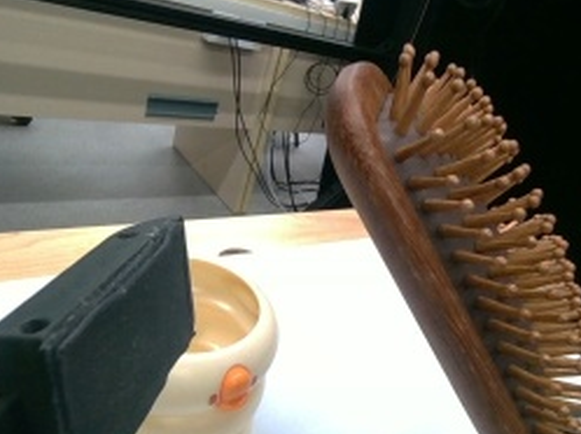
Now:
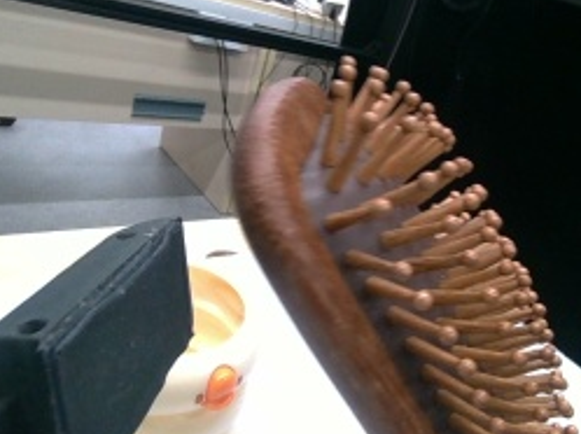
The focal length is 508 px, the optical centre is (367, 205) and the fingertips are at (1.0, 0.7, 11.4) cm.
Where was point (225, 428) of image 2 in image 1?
[239, 429]
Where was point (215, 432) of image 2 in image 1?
out of view
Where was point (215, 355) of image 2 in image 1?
[229, 355]
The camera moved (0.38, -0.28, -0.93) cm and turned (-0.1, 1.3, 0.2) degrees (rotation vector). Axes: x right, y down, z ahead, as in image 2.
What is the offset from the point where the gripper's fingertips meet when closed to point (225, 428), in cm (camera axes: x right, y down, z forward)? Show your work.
Same point in image 1: (239, 429)
Lens distortion: small
Without the rotation = (239, 429) rotated by (0.1, -1.3, -0.2) degrees = (228, 430)
Shift in x = 228 − 225 = 3 px, too small to triangulate
Depth ≈ 27.1 cm
Right of the camera ≈ -7.7 cm
Down from the camera ≈ 12.0 cm
Offset = (right, down, depth) − fingertips = (-7.7, 12.0, 27.1) − (1.0, 0.7, 11.4) = (-8.7, 11.3, 15.7) cm
Between the fingers? no
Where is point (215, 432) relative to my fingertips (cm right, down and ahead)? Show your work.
Same point in image 1: out of view, so can't triangulate
Depth ≈ 26.6 cm
Right of the camera = (x − centre x) × depth ÷ focal length = (215 − 367) × 26.6 ÷ 508 = -8.0 cm
Down from the camera = (y − centre y) × depth ÷ focal length = (432 − 205) × 26.6 ÷ 508 = 11.9 cm
Offset = (right, down, depth) − fingertips = (-8.0, 11.9, 26.6) − (1.0, 0.7, 11.4) = (-9.0, 11.2, 15.2) cm
Between the fingers? no
